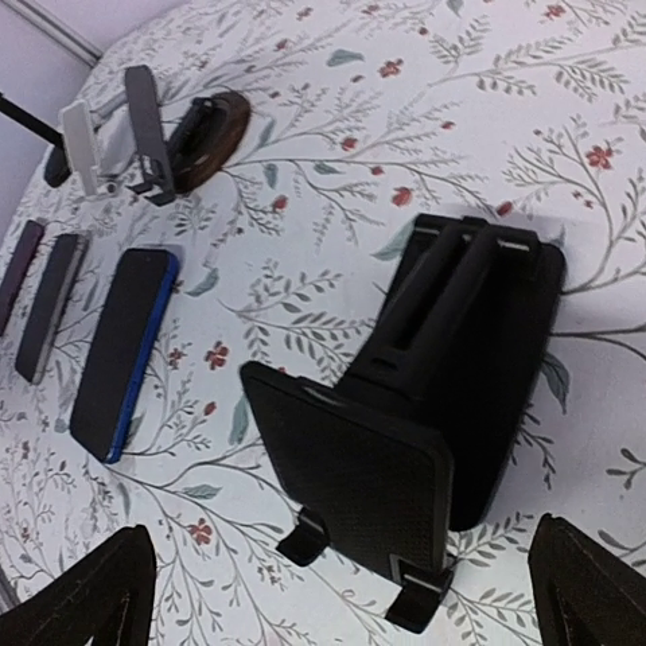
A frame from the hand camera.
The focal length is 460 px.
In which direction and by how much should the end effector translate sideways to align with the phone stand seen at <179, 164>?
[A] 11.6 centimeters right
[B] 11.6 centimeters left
B
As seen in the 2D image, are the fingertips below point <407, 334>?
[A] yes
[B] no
A
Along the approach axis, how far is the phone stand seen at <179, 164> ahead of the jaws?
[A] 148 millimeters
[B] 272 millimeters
B
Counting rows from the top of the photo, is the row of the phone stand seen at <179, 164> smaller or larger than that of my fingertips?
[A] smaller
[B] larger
A
